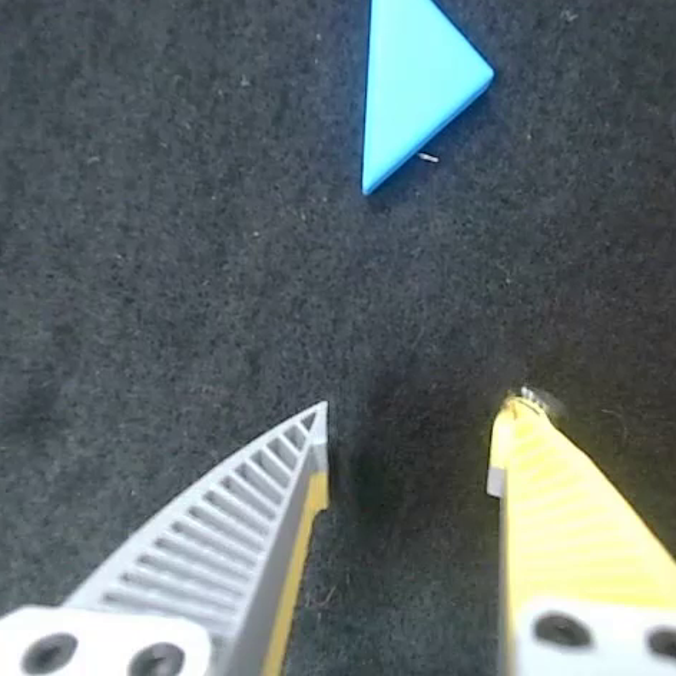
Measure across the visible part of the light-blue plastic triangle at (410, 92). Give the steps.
Real size: about 2.3 cm
Opposite edges: (366, 90), (479, 96)
Size in the image = sqrt((479 - 366)^2 + (96 - 90)^2) = 113 px
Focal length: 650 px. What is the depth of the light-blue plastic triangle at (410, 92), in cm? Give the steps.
Depth = focal length * real size / size in the image = 650 * 2.3 / 113 = 13.2 cm
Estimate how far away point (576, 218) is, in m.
0.14
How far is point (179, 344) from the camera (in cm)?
14.0
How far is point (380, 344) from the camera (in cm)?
13.9
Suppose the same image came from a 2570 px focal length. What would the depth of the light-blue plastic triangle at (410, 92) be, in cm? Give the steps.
Depth = focal length * real size / size in the image = 2570 * 2.3 / 113 = 52.3 cm
